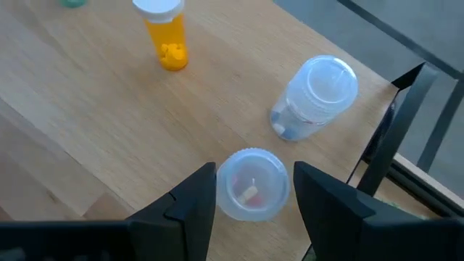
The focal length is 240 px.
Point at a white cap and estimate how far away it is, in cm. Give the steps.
Location: (158, 11)
Edge pixels: (138, 11), (181, 11)
Span in the image = 181 - 138 = 43 px
Real span ~ 2.1 cm
Distance from the camera = focal length * real span / span in the image = 240 * 2.1 / 43 = 11.7 cm
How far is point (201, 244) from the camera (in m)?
0.078
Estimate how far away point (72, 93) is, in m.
0.162
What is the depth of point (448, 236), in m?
0.038
